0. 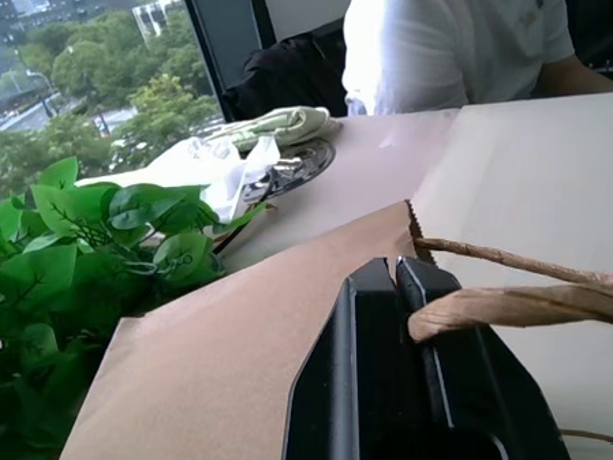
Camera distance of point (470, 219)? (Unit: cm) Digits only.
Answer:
44.6
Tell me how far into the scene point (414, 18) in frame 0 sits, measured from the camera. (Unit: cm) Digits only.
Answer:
78.4
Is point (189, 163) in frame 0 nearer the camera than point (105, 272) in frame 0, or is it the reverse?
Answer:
point (105, 272) in frame 0
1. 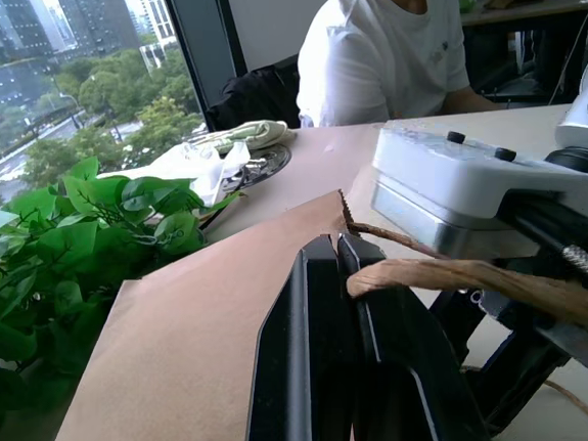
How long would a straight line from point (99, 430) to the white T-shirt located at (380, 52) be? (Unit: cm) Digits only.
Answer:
81.8
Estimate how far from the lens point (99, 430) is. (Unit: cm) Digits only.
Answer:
14.5
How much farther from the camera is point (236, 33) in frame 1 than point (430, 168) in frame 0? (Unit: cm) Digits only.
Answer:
41.1
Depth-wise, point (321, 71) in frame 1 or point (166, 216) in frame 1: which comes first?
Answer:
point (166, 216) in frame 1
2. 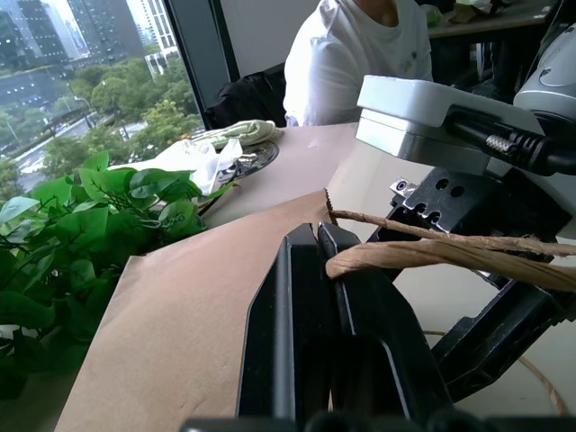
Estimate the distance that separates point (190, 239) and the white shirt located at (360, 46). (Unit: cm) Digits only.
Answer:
73.0
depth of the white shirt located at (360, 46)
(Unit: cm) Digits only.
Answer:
79.5
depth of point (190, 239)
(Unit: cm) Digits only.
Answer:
23.0
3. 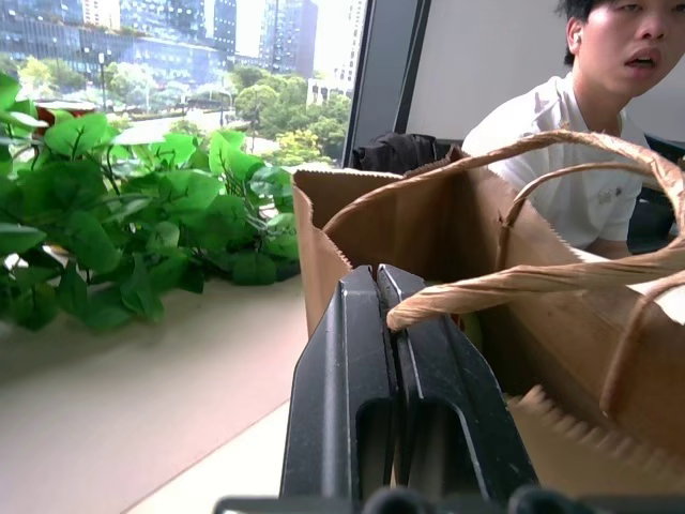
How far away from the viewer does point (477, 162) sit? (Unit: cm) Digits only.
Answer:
21.1
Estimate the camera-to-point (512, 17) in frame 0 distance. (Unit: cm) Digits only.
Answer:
83.2
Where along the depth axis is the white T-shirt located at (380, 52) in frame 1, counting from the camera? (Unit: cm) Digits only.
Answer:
80.7
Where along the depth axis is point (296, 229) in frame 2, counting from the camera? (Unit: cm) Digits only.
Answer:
9.6
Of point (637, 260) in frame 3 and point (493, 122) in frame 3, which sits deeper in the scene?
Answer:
point (493, 122) in frame 3
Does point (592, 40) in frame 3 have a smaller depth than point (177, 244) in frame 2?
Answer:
nope
